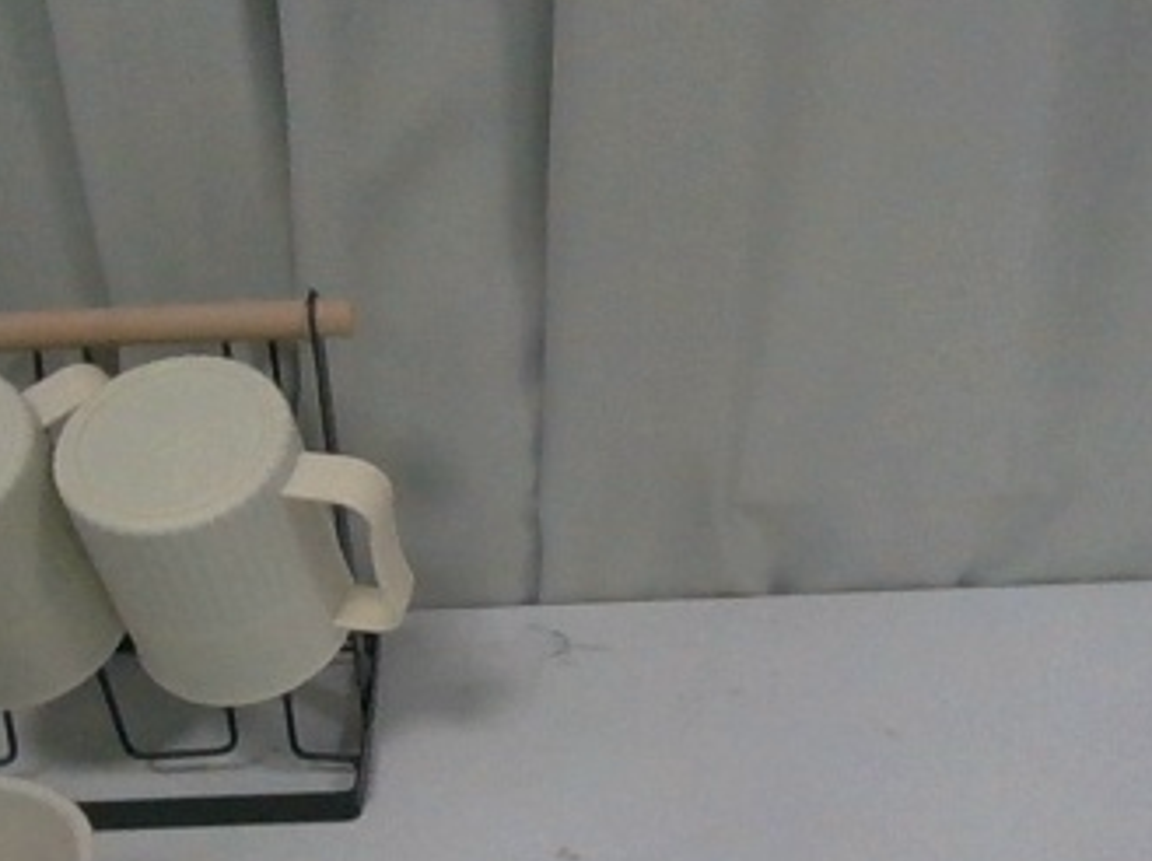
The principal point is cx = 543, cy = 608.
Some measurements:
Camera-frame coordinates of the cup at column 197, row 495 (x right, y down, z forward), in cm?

-10.3, -3.4, 41.6

